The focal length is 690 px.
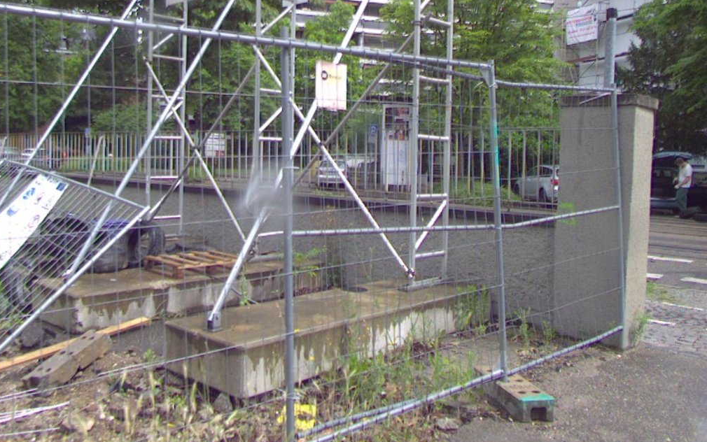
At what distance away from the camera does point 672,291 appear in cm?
958

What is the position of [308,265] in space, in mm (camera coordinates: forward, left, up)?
(7357, 493, -447)

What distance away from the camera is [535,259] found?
6.28 metres

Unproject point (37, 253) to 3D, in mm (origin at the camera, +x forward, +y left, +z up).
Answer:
(6491, 3073, -317)

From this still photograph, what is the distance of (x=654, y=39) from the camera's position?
28.0m

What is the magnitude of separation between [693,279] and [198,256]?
769 cm

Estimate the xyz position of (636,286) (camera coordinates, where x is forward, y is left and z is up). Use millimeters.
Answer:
(9635, -3627, -793)

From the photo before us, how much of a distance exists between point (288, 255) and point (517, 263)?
7.12 feet

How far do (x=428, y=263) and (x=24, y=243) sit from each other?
385 centimetres

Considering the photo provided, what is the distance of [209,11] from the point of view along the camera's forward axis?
1477cm

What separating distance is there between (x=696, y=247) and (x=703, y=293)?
191 inches

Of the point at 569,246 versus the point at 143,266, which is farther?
the point at 143,266

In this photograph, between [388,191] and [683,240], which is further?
[683,240]

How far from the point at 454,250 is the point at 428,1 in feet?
7.42

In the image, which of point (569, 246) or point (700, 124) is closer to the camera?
point (569, 246)

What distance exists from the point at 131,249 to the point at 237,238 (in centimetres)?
145

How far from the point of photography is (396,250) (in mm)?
6073

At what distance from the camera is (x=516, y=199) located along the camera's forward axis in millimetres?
6469

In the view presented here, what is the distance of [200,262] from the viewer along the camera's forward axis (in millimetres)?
6286

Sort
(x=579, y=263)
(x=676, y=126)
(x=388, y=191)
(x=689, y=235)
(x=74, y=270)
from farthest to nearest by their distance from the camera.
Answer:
(x=676, y=126) > (x=689, y=235) > (x=388, y=191) > (x=74, y=270) > (x=579, y=263)

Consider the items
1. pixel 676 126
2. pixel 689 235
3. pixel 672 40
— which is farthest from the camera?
pixel 676 126

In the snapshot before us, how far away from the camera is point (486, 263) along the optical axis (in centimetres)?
660

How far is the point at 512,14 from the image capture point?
96.7 feet
